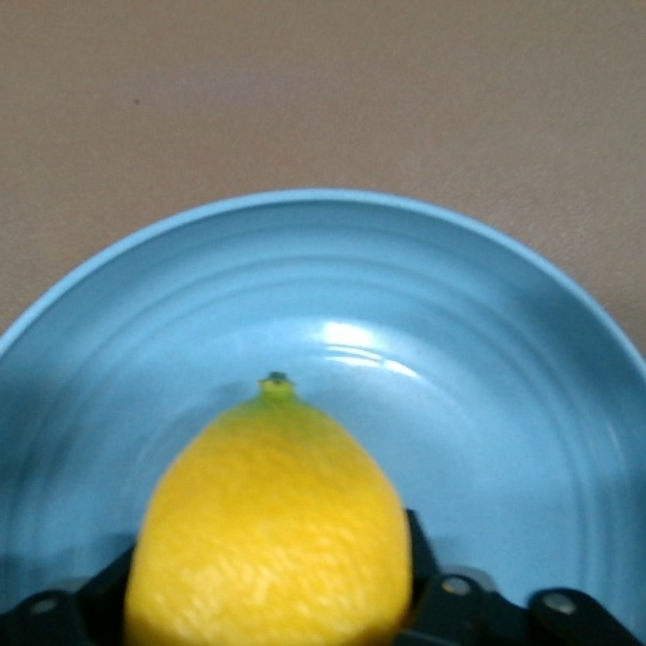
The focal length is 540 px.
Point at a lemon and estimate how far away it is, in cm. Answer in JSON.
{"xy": [273, 552], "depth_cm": 9.5}
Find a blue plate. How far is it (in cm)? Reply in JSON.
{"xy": [516, 421], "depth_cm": 15.0}
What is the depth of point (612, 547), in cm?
14.8
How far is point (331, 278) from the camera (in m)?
0.143
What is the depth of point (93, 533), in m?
0.141
